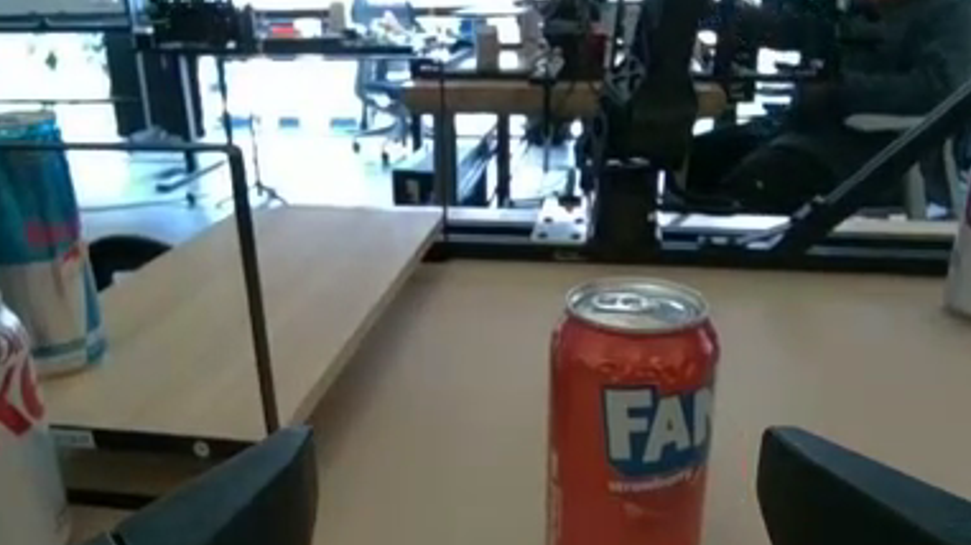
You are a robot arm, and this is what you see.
If the image is read out row by row starting from the top, is the red can at (635, 337) reached after the blue can at (16, 189)?
yes
If the robot shifts sideways to the camera's left, does it go away from or toward the blue can at (16, 189)?
toward
Tap the red can at (635, 337) on its left side, camera view. Does the red can at (635, 337) end up closer or farther, relative to the blue can at (16, 189)?
farther
